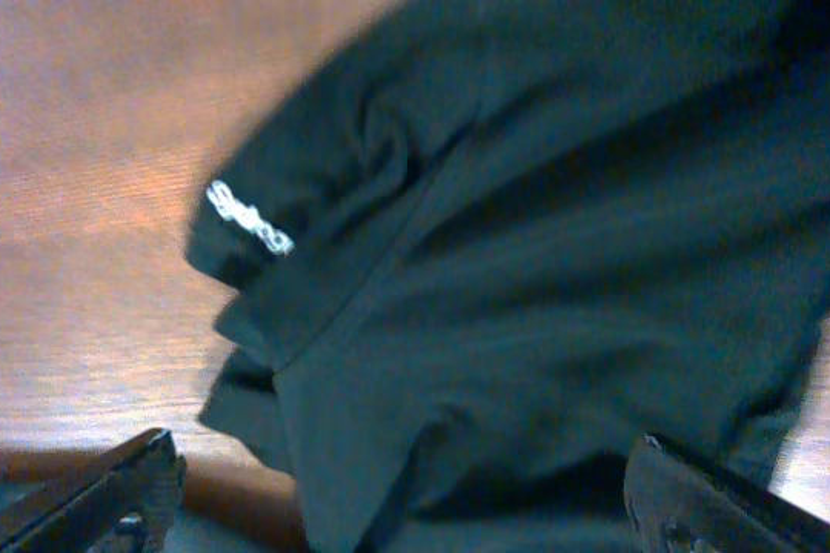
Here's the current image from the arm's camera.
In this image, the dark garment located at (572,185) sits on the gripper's right.
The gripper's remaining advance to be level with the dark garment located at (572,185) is 0.135 metres.
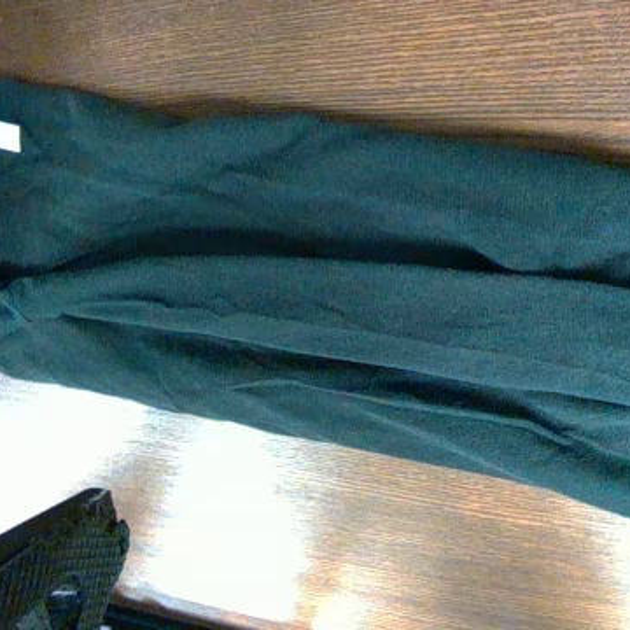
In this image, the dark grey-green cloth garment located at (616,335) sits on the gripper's right.
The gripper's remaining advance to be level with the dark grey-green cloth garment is 0.150 metres.
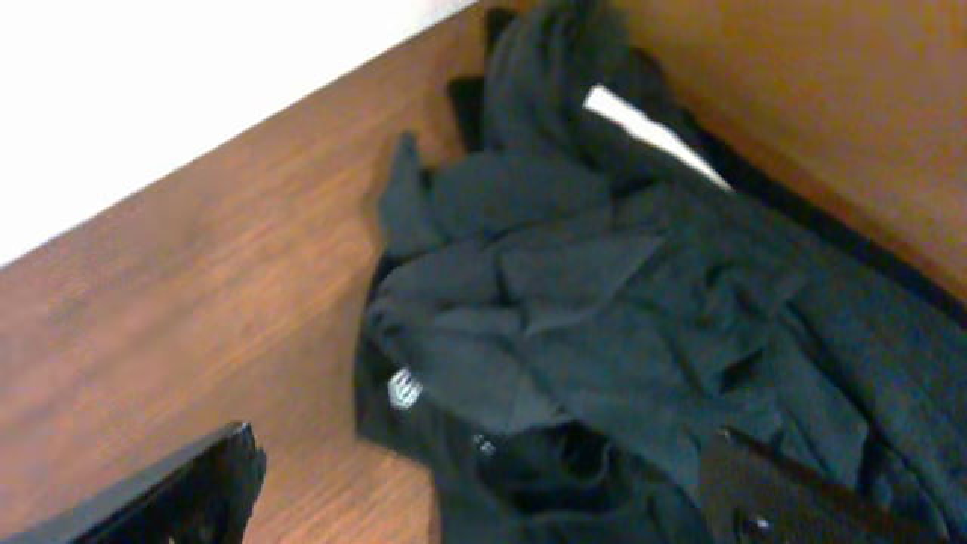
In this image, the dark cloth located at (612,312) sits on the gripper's right.
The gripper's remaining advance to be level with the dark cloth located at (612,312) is 0.123 metres.
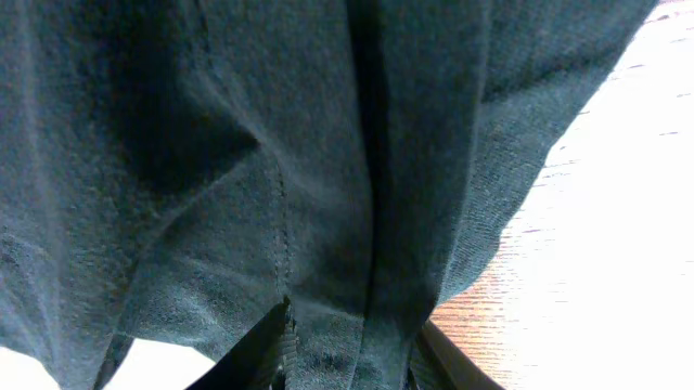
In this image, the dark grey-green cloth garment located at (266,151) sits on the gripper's left.
